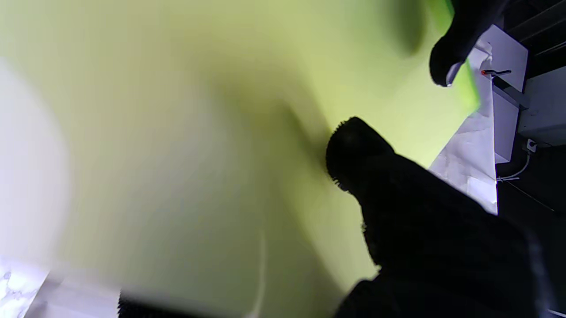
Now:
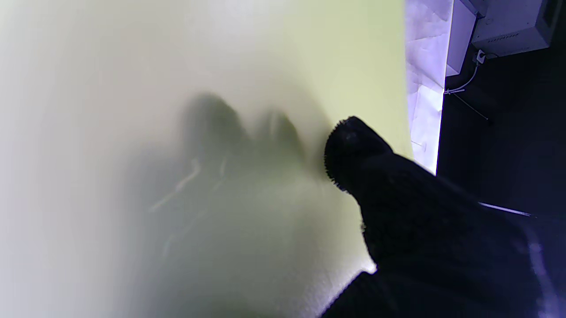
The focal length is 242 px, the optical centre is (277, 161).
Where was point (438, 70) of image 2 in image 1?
[487, 162]
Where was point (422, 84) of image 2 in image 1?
[472, 175]
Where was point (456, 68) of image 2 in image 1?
[506, 156]
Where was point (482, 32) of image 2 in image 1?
[528, 122]
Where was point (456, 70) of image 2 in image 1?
[506, 158]
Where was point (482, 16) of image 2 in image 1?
[525, 107]
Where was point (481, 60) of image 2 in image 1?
[532, 149]
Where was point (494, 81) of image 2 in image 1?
[553, 170]
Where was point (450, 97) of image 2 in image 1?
[504, 186]
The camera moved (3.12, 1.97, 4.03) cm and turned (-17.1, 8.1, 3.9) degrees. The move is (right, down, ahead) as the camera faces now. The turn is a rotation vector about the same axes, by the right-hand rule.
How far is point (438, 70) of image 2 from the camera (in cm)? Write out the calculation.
In image 1: (487, 162)
Lens distortion: small
Without the rotation = (487, 162) rotated by (17.1, -8.1, -3.9) degrees = (439, 79)
Disparity in y = 79 - 70 = 9 px, too small to triangulate
Depth ~ 84.5 cm
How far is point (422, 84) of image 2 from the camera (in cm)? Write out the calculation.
In image 1: (472, 175)
Lens distortion: small
Without the rotation = (472, 175) rotated by (17.1, -8.1, -3.9) degrees = (424, 92)
Disparity in y = 92 - 84 = 8 px, too small to triangulate
Depth ~ 80.2 cm
